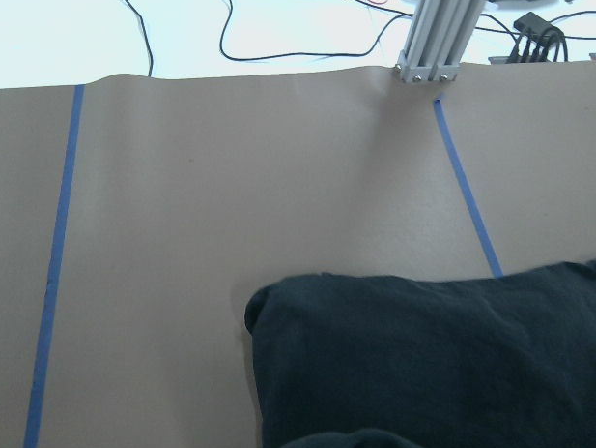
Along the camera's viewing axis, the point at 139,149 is 0.469 m out.
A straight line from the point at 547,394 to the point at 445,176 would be 0.223 m long.
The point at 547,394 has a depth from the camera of 0.357 m.
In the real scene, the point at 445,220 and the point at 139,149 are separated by 0.320 m, point to point.
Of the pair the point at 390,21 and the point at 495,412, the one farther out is the point at 390,21.
